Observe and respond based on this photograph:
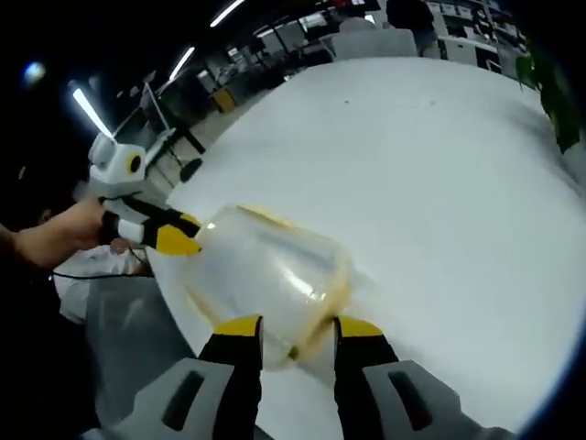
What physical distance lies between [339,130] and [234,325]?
36.8 centimetres

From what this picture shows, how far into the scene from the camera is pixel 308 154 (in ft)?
1.110

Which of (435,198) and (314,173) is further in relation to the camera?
(314,173)

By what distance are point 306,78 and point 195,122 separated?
5142mm

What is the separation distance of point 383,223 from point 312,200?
105 mm

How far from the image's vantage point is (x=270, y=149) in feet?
1.342

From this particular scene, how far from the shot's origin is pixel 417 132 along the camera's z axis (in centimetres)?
25.7

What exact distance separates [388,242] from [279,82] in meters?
5.317

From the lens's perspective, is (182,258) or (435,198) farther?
(182,258)

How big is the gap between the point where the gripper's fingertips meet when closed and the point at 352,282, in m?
0.078

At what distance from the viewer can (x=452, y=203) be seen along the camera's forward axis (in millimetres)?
176

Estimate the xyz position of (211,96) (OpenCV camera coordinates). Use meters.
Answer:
(-2.237, -3.456, 3.979)

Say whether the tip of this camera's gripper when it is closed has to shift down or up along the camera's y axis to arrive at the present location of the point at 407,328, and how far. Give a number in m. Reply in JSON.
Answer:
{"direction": "down", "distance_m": 0.040}

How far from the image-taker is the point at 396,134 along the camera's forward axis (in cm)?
27.4

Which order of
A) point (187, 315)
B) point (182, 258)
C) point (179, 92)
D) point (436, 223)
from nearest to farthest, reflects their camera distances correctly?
point (436, 223) → point (187, 315) → point (182, 258) → point (179, 92)

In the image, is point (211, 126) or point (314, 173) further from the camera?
point (211, 126)

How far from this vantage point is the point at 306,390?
145 mm

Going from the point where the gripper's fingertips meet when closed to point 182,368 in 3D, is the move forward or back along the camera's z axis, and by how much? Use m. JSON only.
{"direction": "back", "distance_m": 0.083}

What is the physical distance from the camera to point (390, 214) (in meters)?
0.209

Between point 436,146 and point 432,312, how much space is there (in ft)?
0.797

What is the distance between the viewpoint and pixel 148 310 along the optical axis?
0.899ft

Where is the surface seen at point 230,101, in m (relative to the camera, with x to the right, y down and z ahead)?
(-1.672, -3.188, 4.006)

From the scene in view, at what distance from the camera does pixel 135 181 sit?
0.608 feet

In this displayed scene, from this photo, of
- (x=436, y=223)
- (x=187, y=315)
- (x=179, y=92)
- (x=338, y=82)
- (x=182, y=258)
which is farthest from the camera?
(x=179, y=92)

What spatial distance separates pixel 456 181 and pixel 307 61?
453.6 cm

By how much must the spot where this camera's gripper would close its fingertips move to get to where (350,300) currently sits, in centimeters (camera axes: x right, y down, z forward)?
(4.4, 1.9, 5.3)

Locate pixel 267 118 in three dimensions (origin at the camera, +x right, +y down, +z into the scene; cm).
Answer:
(-8.9, -34.3, 54.7)
